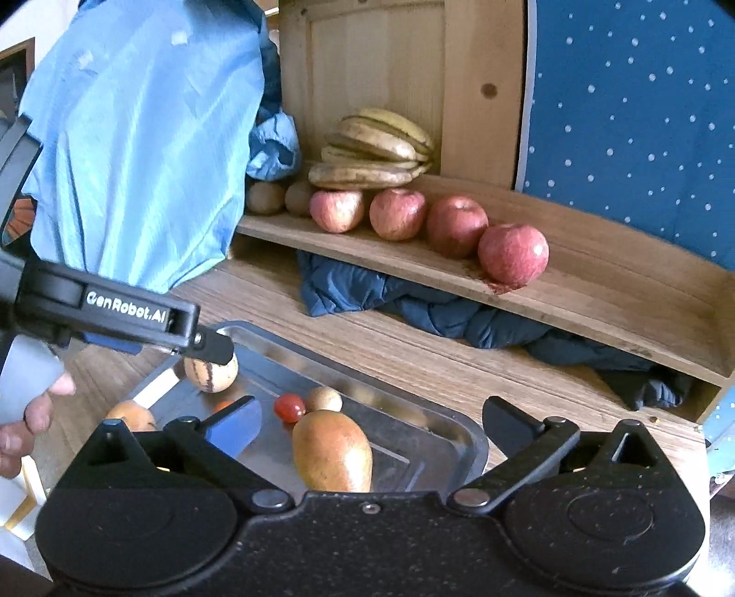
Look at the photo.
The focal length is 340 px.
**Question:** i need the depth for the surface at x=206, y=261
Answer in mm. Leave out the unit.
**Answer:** 468

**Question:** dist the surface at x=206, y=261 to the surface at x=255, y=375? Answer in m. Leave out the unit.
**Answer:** 0.246

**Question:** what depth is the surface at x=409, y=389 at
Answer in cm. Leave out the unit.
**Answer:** 30.8

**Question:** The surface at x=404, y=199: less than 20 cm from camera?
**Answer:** No.

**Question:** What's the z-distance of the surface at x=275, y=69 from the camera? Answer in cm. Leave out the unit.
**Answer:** 43.2

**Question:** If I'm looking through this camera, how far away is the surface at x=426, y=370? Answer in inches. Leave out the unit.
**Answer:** 12.9

